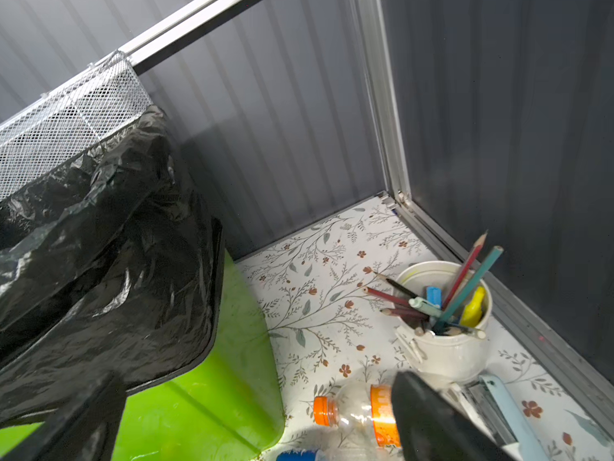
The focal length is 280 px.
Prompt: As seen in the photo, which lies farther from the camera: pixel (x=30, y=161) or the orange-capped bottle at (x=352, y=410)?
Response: Pixel (x=30, y=161).

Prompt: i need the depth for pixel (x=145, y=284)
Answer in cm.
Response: 17.8cm.

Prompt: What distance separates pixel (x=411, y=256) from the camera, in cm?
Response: 52.6cm.

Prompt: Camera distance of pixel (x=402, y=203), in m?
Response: 0.672m.

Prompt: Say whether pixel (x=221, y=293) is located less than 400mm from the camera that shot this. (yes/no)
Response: Yes.

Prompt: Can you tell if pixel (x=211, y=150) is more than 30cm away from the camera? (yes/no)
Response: Yes.

